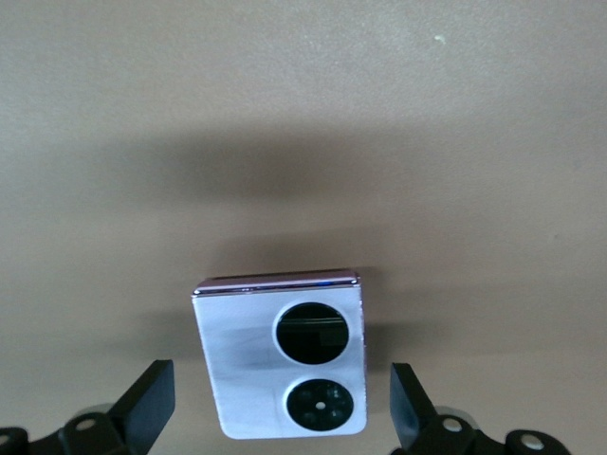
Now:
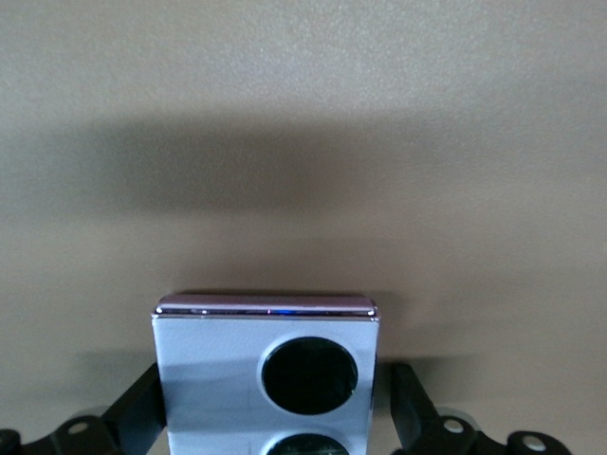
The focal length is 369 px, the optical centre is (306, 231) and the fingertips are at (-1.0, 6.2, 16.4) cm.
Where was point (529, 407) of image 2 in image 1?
[496, 364]
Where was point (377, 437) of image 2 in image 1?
[374, 391]
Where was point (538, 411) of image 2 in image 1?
[504, 368]
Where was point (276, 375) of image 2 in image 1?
[287, 334]
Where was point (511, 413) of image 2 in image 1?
[482, 370]
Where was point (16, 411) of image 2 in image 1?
[95, 361]
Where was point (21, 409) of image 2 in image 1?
[98, 360]
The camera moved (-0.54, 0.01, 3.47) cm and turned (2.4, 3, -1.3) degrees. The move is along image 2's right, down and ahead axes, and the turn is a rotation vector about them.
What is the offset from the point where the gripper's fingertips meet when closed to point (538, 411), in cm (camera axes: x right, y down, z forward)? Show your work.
In image 1: (504, 368)
Lens distortion: small
With the camera's turn undone = (504, 368) rotated by (-2.4, -3, 1.3) degrees = (480, 386)
Disparity in x = 480 − 538 = -58 px
Pixels from centre = 480 − 306 = 174 px
Depth = (focal length × move right − pixels from centre × move ahead) ÷ disparity = (369 × (-0.54) − 174 × 3.47) ÷ (-58) = (-199.26 − 603.78) ÷ (-58) = -803.04 ÷ (-58) = 13.8 cm
Right of the camera = (x − centre x) × depth ÷ focal length = (538 − 306) × 13.8 ÷ 369 = 8.7 cm
Down from the camera = (y − centre y) × depth ÷ focal length = (411 − 231) × 13.8 ÷ 369 = 6.7 cm
Offset = (right, down, depth) − fingertips = (8.7, 6.7, 13.8) − (-1.0, 6.2, 16.4) = (9.7, 0.5, -2.6) cm
Would the fingertips close on that exact spot? no
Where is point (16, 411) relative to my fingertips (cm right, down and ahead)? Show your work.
In image 1: (95, 361)
Lens distortion: small
With the camera's turn undone = (95, 361) rotated by (-2.4, -3, 1.3) degrees = (62, 378)
Disparity in x = 62 − 16 = 46 px
Pixels from centre = 62 − 306 = -244 px
Depth = (focal length × move right − pixels from centre × move ahead) ÷ disparity = (369 × (-0.54) − (-244) × 3.47) ÷ 46 = (-199.26 − (-846.68)) ÷ 46 = 647.42 ÷ 46 = 14.1 cm
Right of the camera ≈ -11.2 cm
Down from the camera ≈ 7.0 cm
Offset = (right, down, depth) − fingertips = (-11.2, 7.0, 14.1) − (-1.0, 6.2, 16.4) = (-10.2, 0.8, -2.3) cm
Would the fingertips close on that exact spot? no
